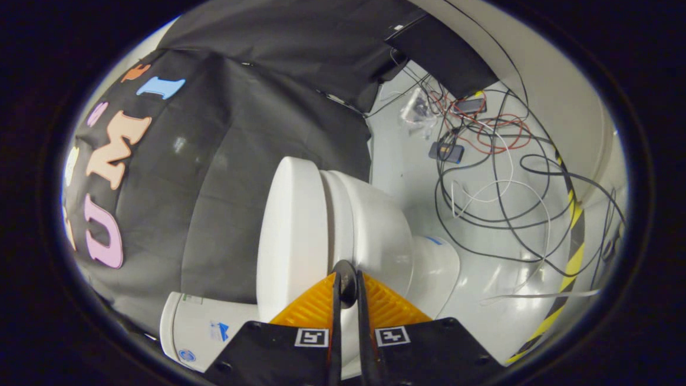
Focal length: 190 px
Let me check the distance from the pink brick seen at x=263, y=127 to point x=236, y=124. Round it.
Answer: I'd need a view that shows the pink brick, and this one doesn't.
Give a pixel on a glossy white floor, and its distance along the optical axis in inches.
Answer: x=499, y=266, 11 inches
